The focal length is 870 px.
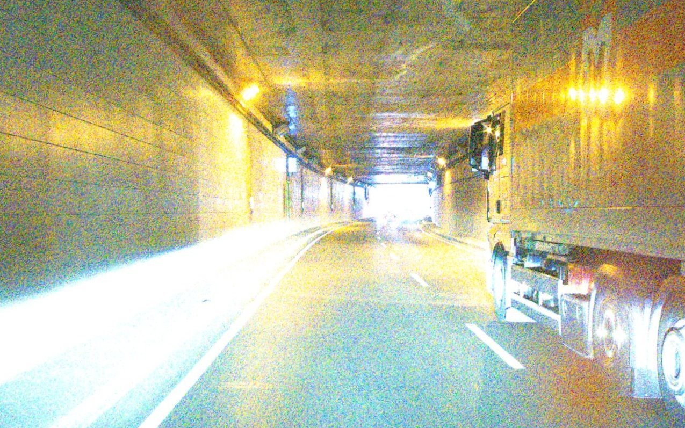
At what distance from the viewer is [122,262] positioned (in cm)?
1010

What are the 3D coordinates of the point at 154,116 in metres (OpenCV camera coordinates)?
(-2.60, -1.29, 12.02)

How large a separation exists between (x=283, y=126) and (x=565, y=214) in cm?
2606

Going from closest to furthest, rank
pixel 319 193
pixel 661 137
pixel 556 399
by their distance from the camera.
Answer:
pixel 661 137 → pixel 556 399 → pixel 319 193

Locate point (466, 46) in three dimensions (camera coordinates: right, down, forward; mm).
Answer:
(2499, -3216, 17417)

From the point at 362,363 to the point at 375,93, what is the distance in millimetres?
16772

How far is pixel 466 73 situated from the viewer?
21.0 m

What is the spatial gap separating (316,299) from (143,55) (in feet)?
16.5

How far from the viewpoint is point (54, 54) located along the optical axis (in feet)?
25.3

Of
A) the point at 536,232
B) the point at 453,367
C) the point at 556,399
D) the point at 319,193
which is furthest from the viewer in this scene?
the point at 319,193

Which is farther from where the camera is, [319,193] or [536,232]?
[319,193]

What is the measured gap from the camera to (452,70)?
67.8 feet

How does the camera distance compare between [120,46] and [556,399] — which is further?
[120,46]

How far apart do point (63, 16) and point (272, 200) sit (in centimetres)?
2396

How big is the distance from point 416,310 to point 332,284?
14.5 ft

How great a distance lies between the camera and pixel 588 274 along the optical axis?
8.28 metres

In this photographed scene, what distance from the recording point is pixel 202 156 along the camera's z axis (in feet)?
52.7

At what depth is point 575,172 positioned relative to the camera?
27.1 feet

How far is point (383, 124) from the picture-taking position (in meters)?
34.4

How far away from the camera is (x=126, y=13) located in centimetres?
1045

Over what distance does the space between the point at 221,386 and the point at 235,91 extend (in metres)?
14.7

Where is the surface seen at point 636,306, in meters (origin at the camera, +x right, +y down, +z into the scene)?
(2.29, 0.69, 6.73)

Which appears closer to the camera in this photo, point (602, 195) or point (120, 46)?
point (602, 195)
